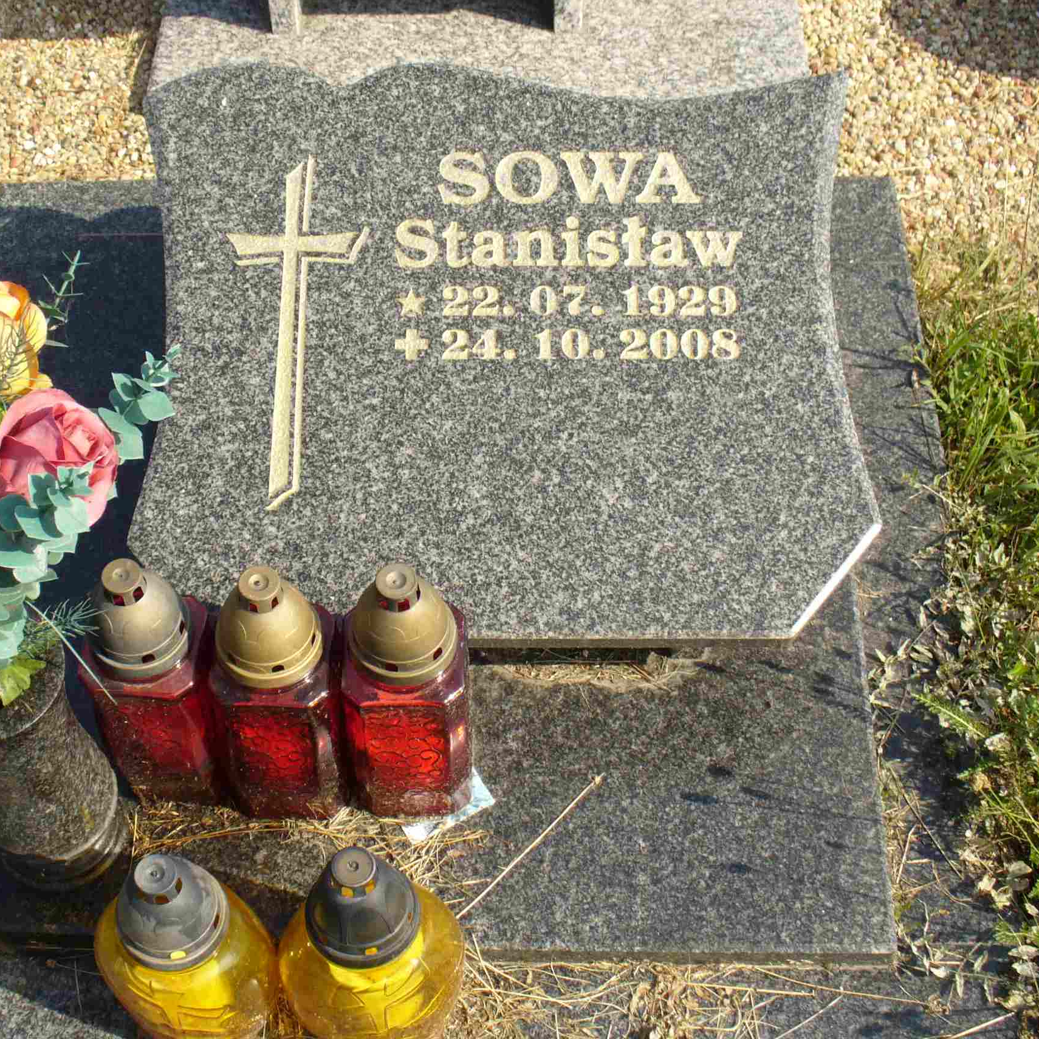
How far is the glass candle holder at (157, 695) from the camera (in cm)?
124.1
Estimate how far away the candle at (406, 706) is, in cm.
123.1
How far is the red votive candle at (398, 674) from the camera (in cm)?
123.1
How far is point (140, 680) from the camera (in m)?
1.197
